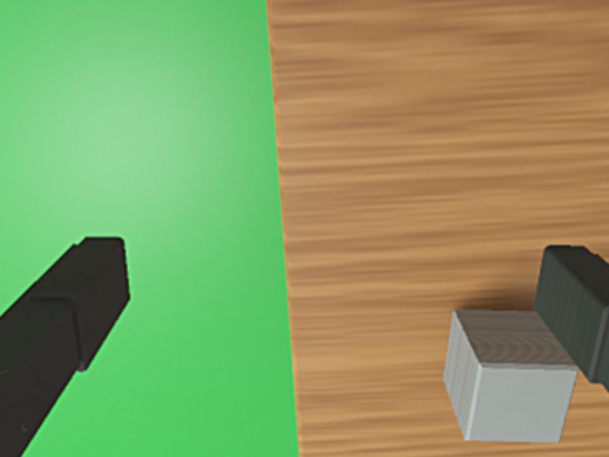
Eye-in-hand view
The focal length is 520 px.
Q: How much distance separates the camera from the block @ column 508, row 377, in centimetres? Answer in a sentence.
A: By my estimate, the block @ column 508, row 377 is 19 cm from the camera.
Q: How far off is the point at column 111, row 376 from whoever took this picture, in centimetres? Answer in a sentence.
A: The camera is separated from the point at column 111, row 376 by 105 cm.
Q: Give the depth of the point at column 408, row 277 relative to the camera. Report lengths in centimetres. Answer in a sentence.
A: The point at column 408, row 277 sits 21 cm from the camera.
